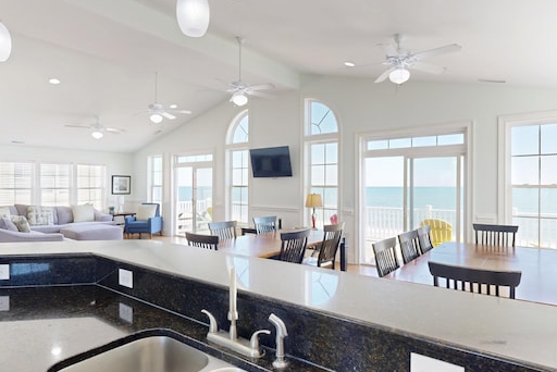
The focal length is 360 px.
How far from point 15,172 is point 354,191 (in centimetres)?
815

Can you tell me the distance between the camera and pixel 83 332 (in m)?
1.34

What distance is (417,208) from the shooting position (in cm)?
526

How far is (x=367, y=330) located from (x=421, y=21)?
2874 millimetres

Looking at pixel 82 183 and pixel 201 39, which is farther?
pixel 82 183

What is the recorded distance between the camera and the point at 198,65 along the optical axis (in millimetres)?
4887

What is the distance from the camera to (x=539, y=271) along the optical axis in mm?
2410

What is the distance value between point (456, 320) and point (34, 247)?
223 cm

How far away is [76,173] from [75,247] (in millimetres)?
8964

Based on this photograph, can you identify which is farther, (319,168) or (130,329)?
(319,168)

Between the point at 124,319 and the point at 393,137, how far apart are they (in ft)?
15.9

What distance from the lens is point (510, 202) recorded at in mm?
4469

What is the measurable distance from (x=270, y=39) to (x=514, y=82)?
293cm

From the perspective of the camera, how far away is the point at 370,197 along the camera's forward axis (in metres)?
5.82

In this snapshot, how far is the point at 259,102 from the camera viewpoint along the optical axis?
7.13 metres

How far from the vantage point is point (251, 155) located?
23.4 ft

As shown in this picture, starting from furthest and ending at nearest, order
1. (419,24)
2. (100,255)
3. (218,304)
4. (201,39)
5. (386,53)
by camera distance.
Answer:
(201,39) > (386,53) > (419,24) > (100,255) > (218,304)

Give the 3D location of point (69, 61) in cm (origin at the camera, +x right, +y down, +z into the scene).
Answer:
(-326, -195, 580)

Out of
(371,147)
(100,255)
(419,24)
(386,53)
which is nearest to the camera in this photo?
(100,255)

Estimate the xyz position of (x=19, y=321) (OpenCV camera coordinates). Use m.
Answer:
(-0.99, 0.52, 1.44)

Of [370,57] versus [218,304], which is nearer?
[218,304]

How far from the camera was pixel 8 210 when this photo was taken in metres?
8.17

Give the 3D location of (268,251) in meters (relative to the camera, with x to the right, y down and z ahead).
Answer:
(-0.09, 0.58, 3.20)
